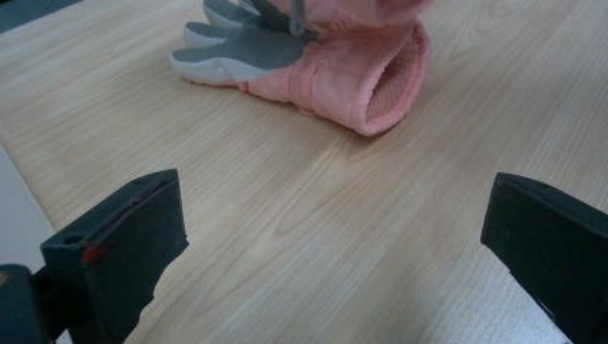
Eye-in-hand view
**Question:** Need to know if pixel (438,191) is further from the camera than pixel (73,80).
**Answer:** no

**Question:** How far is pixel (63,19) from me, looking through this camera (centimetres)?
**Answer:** 39 centimetres

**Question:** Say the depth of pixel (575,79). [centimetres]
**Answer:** 21 centimetres

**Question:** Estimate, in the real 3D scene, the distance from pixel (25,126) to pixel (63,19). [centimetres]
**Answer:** 23 centimetres

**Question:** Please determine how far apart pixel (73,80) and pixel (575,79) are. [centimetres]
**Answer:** 40 centimetres

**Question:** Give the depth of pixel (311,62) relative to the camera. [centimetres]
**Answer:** 19 centimetres

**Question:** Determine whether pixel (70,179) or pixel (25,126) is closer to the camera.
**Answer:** pixel (70,179)

